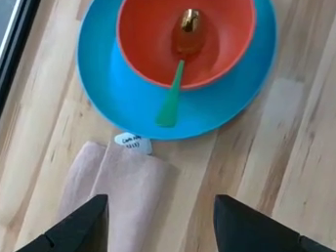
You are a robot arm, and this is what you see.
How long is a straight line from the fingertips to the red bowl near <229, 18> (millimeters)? 343 mm
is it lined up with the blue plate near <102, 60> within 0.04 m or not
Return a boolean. false
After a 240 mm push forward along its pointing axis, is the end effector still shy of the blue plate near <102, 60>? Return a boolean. true
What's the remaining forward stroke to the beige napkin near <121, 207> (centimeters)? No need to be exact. 27 cm
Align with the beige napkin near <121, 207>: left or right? left
